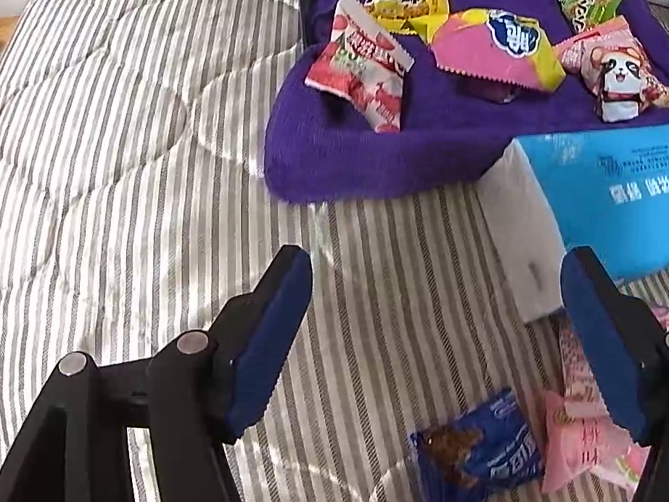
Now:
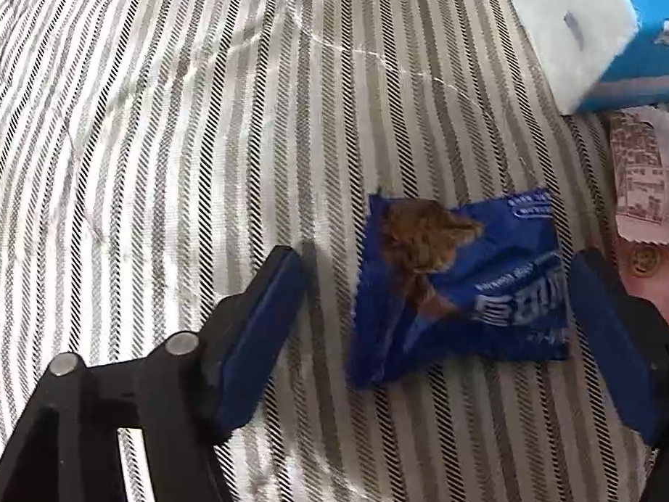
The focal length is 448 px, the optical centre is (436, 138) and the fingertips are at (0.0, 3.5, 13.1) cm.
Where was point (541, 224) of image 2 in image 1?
[514, 413]
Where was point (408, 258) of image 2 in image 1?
[442, 457]
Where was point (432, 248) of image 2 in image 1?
[455, 449]
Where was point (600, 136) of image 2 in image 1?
[550, 332]
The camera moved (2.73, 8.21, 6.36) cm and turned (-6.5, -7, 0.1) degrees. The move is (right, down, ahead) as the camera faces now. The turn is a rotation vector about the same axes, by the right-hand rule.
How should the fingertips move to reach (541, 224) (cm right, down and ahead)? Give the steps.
In image 1: (514, 413)
Lens distortion: too large to triangulate
Depth ≈ 12.1 cm
Right of the camera = (x - centre x) × depth / focal length = (541 - 436) × 12.1 / 448 = 2.8 cm
Down from the camera = (y - centre y) × depth / focal length = (224 - 138) × 12.1 / 448 = 2.3 cm
From the fingertips = (right, down, depth) - fingertips = (2.8, 2.3, 12.1) - (0.0, 3.5, 13.1) = (2.8, -1.2, -1.0) cm
If I closed now, would that point be between the fingertips? maybe
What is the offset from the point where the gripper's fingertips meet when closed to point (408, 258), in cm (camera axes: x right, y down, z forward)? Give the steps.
In image 1: (442, 457)
Lens distortion: too large to triangulate
Depth ≈ 11.5 cm
Right of the camera = (x - centre x) × depth / focal length = (408 - 436) × 11.5 / 448 = -0.7 cm
Down from the camera = (y - centre y) × depth / focal length = (258 - 138) × 11.5 / 448 = 3.1 cm
From the fingertips = (right, down, depth) - fingertips = (-0.7, 3.1, 11.5) - (0.0, 3.5, 13.1) = (-0.7, -0.4, -1.6) cm
If I closed now, would that point be between the fingertips? yes
